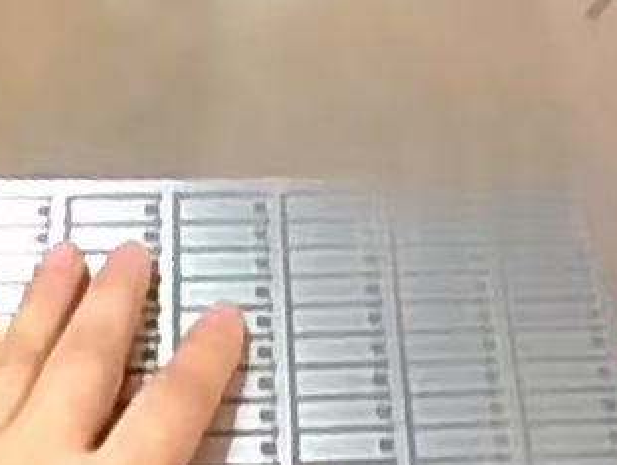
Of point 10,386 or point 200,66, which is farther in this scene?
point 200,66

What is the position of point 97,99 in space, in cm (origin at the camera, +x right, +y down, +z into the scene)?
(-6.8, -4.3, 44.3)

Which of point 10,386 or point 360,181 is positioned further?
point 360,181

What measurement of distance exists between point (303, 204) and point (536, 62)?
0.323 feet

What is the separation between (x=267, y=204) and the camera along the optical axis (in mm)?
421

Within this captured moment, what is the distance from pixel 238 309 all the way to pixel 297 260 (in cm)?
2.9

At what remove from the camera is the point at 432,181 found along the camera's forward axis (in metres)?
0.429

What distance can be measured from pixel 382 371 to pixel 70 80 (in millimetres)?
143

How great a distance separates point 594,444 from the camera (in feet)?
1.255

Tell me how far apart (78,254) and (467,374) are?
118 mm

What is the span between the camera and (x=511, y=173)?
0.432 meters

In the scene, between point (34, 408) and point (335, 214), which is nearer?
point (34, 408)

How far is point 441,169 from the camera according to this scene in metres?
0.431

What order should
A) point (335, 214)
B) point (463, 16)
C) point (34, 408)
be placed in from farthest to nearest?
point (463, 16) > point (335, 214) > point (34, 408)

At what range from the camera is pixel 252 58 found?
1.496 ft

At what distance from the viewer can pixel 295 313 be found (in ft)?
1.314

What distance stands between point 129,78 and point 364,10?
84mm

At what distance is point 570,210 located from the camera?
0.425 m

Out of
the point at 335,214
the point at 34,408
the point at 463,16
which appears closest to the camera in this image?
the point at 34,408

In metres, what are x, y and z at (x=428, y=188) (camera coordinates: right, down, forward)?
(0.037, -0.014, 0.427)

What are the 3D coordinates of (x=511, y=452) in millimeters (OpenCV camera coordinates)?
(56, 61, 380)

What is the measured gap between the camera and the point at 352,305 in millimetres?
403

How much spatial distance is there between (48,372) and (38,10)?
0.501 ft
